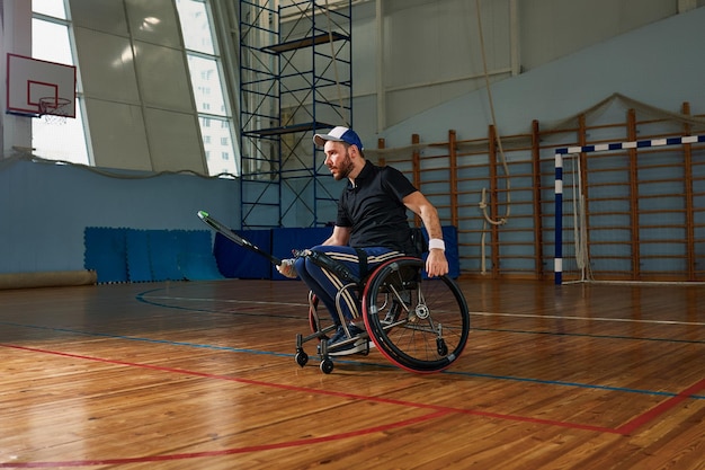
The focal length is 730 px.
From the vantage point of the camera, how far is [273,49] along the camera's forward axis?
45.3 feet

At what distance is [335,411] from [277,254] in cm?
1018

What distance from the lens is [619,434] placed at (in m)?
2.08

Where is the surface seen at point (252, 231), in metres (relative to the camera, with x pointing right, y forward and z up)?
(-1.79, 13.02, 0.06)

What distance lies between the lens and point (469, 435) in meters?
2.10

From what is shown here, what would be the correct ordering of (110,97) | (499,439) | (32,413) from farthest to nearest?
(110,97) > (32,413) > (499,439)

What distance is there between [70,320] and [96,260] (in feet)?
21.4

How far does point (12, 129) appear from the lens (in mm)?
10883

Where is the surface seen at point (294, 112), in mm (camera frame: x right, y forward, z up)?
(-1185, 14828, 2508)

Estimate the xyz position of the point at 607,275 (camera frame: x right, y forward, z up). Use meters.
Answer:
(3.89, 11.07, -0.62)

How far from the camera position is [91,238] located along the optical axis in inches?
472

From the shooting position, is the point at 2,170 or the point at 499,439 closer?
the point at 499,439

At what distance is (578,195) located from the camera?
11.5 metres

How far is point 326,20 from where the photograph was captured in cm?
1477

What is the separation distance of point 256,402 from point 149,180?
10.9 metres

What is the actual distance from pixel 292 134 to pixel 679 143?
26.0 feet

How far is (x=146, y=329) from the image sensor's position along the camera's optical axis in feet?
16.6

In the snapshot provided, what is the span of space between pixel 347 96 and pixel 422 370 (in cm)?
1172

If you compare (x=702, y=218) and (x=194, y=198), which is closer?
(x=702, y=218)

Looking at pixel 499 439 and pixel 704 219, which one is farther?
pixel 704 219

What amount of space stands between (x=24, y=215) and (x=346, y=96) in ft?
20.7

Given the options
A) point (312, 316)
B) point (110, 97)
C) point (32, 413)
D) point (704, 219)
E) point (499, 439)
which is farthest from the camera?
point (110, 97)

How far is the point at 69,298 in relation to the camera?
8.48 metres
